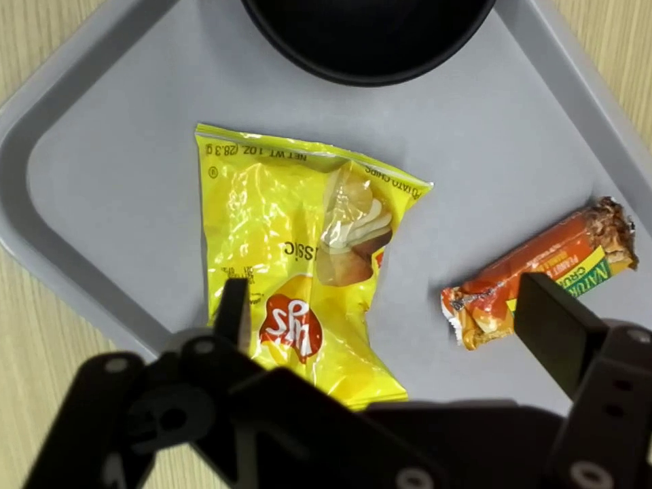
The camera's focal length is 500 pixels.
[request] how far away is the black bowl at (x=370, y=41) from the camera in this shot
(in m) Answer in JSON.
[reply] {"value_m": 0.258}
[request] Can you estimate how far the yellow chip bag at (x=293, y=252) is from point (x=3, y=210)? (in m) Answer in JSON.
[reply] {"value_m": 0.153}
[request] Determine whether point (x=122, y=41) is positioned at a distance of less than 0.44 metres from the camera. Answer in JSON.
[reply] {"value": true}
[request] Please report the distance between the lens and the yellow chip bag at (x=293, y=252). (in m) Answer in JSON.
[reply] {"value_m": 0.260}
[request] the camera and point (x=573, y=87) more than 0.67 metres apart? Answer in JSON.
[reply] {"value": false}
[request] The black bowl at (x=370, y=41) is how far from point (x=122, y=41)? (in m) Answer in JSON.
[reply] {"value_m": 0.127}
